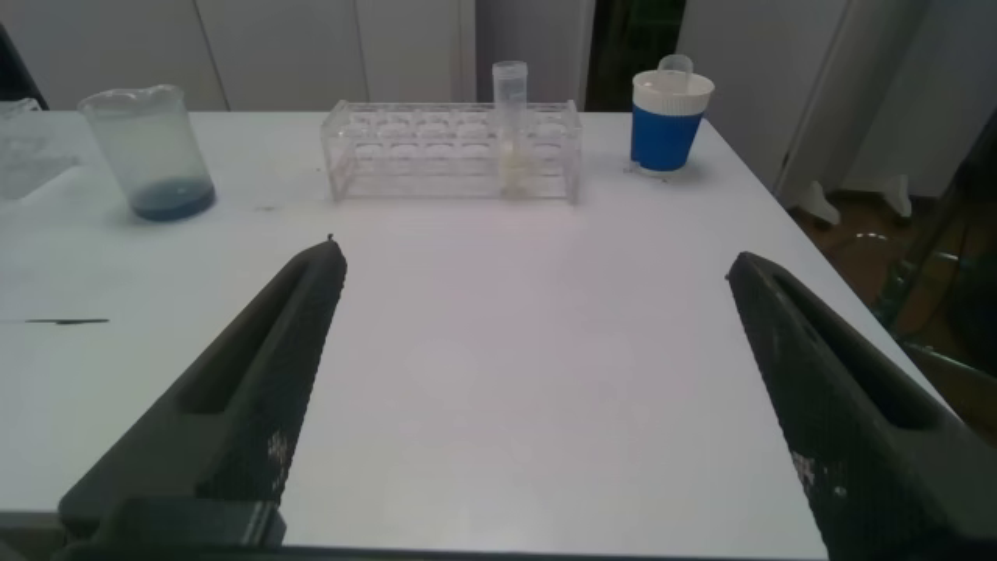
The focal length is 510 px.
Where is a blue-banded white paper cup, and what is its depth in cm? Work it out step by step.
Pixel: (670, 109)
Edge pixels: (633, 121), (699, 123)
Apparent size = √((699 − 633)² + (123 − 121)²) = 66 px
Real size ≈ 6.3 cm
Distance from the camera = focal length × real size ÷ apparent size = 510 × 6.3 ÷ 66 = 48.7 cm
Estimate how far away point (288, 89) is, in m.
1.38
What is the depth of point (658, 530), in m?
0.25
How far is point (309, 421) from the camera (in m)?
0.30
